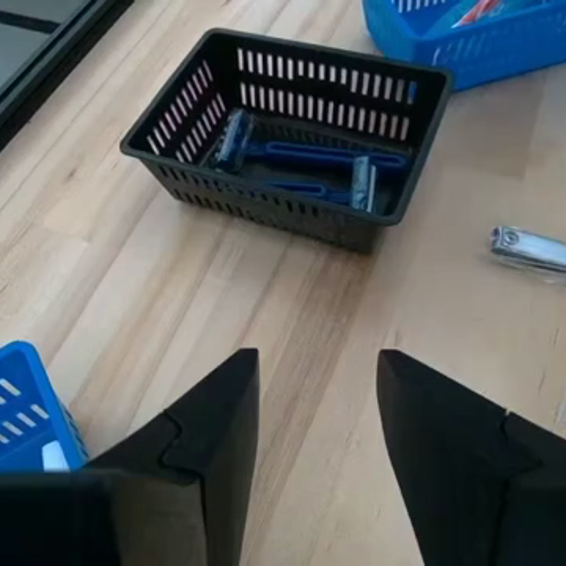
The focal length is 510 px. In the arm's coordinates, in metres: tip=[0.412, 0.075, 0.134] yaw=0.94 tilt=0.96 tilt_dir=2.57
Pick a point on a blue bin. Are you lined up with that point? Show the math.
Blue bin: at (507, 46)
Where the gripper would land if lowered straight down: (326, 510)
Error right in the image ≈ 0.128 m
Error up in the image ≈ 0.255 m
Image right, in the arm's axes = (cos(yaw), sin(yaw)) = (cos(0.94), sin(0.94)) = (0.590, 0.808)
Image up, in the arm's axes = (-sin(yaw), cos(yaw)) = (-0.808, 0.590)
Move = error right × image right + error up × image up = 0.128 × (0.590, 0.808) + 0.255 × (-0.808, 0.590) = (-0.131, 0.254) m
Target = tip + move = (0.412, 0.075) + (-0.131, 0.254) = (0.281, 0.329) m
Distance to move = √((-0.131)² + 0.254²) = 0.286 m
Lined up (within 0.02 m)? 0.286 ≥ 0.02, so no
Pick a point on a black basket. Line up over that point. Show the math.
Black basket: at (327, 96)
Where the gripper would land if lowered straight down: (326, 510)
Error right in the image ≈ 0.016 m
Error up in the image ≈ 0.232 m
Image right, in the arm's axes = (cos(yaw), sin(yaw)) = (cos(0.94), sin(0.94)) = (0.590, 0.808)
Image up, in the arm's axes = (-sin(yaw), cos(yaw)) = (-0.808, 0.590)
Move = error right × image right + error up × image up = 0.016 × (0.590, 0.808) + 0.232 × (-0.808, 0.590) = (-0.178, 0.150) m
Target = tip + move = (0.412, 0.075) + (-0.178, 0.150) = (0.234, 0.225) m
Distance to move = √((-0.178)² + 0.150²) = 0.233 m
Lined up before moving (within 0.02 m)? 0.233 ≥ 0.02, so no
